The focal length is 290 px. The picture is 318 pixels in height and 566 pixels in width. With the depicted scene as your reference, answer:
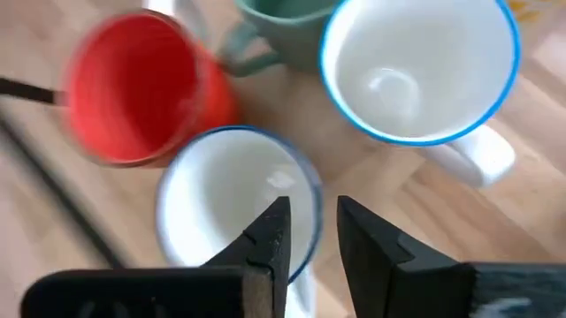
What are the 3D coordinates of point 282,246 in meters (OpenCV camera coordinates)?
(-0.001, 0.022, 0.073)

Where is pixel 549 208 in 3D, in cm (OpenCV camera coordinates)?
(22.5, 4.2, 24.5)

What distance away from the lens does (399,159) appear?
25.7cm

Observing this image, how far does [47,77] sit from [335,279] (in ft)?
1.28

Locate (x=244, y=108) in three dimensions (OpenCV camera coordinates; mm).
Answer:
(-43, -52, 282)

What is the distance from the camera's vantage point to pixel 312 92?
0.897ft

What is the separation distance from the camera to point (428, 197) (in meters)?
0.26

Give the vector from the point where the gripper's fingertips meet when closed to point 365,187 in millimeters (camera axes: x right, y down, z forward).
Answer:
(60, 6, 153)

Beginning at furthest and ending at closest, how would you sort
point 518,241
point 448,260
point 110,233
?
point 110,233
point 518,241
point 448,260

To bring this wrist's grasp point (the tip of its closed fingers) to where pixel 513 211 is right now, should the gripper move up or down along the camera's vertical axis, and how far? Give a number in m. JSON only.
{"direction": "down", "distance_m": 0.026}

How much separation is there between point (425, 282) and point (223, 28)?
0.31 m

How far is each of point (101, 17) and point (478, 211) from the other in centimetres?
44.0

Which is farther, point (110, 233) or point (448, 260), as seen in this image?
point (110, 233)

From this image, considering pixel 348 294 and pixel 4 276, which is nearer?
pixel 348 294

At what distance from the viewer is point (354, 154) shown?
26.6cm

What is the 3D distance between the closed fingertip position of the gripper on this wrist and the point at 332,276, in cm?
18.8

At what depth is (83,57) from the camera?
17.2 cm

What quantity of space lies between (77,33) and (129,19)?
8.76 inches

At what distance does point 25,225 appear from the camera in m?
0.33

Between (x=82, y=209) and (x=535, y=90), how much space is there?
46.4 cm

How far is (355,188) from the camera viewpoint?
0.27 metres

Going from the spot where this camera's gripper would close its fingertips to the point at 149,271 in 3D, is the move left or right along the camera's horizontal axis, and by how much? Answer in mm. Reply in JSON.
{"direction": "left", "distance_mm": 28}

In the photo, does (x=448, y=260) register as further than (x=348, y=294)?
No

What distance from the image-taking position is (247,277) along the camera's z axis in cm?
3.5

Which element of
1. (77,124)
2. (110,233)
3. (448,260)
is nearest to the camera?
(448,260)

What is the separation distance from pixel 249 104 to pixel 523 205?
10.36 inches

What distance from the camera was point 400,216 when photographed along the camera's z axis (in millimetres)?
264
